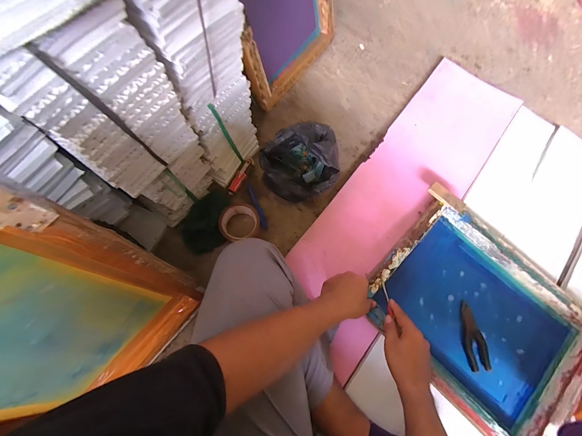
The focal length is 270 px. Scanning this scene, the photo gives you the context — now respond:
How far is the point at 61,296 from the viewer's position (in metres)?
0.357

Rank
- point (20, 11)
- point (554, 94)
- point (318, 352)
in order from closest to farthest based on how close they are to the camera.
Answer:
point (20, 11) → point (318, 352) → point (554, 94)

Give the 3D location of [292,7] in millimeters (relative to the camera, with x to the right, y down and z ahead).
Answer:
(4, -572, 722)

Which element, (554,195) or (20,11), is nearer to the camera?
(20,11)

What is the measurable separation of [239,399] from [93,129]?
1.262ft

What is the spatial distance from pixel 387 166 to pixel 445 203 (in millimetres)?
168

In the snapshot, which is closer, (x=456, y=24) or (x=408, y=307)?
(x=408, y=307)

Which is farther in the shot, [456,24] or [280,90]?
[456,24]

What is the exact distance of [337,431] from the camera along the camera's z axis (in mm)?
504

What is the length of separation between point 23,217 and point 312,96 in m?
0.723

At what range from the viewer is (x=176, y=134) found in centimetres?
44.8

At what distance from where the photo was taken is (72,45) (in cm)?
27.1

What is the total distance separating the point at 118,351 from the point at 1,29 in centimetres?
51.4

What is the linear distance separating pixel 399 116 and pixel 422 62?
23.3 centimetres

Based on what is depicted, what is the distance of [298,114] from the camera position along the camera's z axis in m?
0.769

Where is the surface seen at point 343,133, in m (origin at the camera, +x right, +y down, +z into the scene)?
(0.152, -0.244, 0.764)

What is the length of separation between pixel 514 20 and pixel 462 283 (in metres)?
0.906

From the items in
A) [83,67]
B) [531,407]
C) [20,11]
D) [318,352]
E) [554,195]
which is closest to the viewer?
[20,11]

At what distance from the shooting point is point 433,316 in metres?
0.617

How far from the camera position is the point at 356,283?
51.2 cm

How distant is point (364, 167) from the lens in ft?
2.299

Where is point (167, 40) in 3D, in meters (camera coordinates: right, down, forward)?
(-0.162, -0.233, 0.349)

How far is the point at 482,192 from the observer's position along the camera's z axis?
70.8 centimetres
